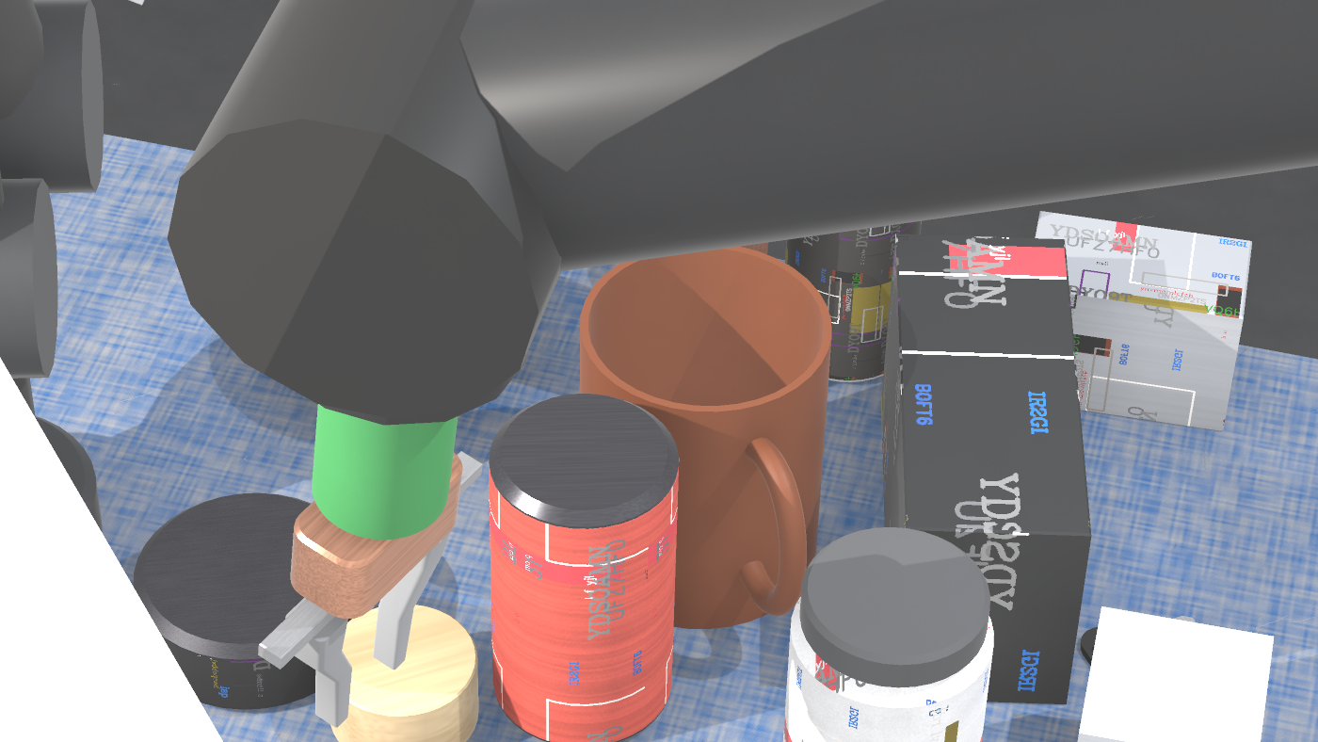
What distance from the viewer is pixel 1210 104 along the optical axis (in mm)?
817

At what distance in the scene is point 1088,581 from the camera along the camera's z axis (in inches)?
52.25

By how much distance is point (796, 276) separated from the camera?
50.48 inches

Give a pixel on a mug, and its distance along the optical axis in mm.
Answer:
(724, 452), 1242 mm

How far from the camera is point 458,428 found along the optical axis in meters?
1.382

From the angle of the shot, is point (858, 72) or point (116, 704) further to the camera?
point (858, 72)

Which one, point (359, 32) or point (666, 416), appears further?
point (666, 416)

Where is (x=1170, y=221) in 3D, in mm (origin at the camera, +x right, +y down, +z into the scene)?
(422, -123, 2858)

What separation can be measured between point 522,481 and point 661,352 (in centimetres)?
15.2

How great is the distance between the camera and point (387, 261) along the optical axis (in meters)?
0.889

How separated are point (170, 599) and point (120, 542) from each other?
0.077 metres

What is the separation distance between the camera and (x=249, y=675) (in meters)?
1.253

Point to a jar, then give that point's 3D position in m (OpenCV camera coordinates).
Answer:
[890,642], at (0.076, 0.089, 1.134)

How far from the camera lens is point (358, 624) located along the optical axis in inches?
49.71

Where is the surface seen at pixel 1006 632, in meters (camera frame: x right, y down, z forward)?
(0.126, 0.095, 1.254)

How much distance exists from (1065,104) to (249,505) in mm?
546

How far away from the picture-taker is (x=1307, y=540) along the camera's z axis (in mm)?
1345

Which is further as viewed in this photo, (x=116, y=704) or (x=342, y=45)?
(x=342, y=45)

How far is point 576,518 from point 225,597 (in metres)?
0.159
